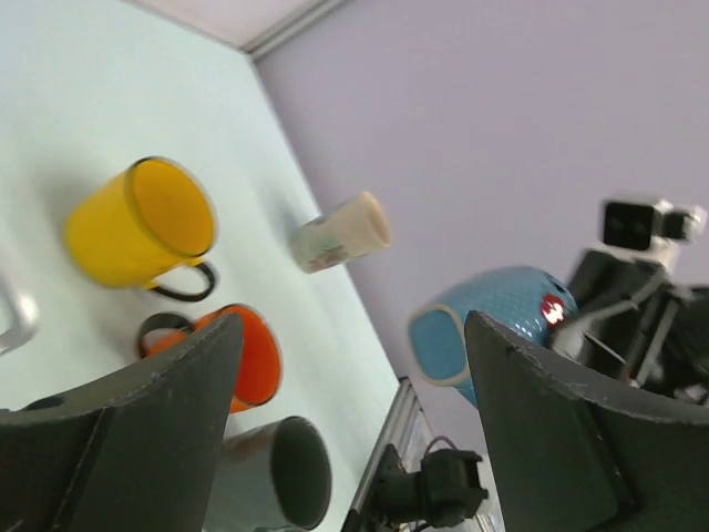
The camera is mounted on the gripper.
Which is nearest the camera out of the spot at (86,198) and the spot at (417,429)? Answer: The spot at (86,198).
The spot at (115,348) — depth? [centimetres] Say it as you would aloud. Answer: Thirty-five centimetres.
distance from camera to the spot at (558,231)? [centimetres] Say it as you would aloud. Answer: Seventy-seven centimetres.
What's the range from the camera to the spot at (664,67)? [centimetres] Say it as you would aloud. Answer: Sixty-eight centimetres.
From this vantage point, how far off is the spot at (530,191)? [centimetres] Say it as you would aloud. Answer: Seventy-seven centimetres.
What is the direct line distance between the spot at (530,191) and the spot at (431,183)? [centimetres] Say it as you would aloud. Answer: Eighteen centimetres.
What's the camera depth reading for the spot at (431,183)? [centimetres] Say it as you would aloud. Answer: Eighty-one centimetres.
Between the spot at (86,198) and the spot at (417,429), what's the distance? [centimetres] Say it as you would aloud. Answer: Seventy-one centimetres.
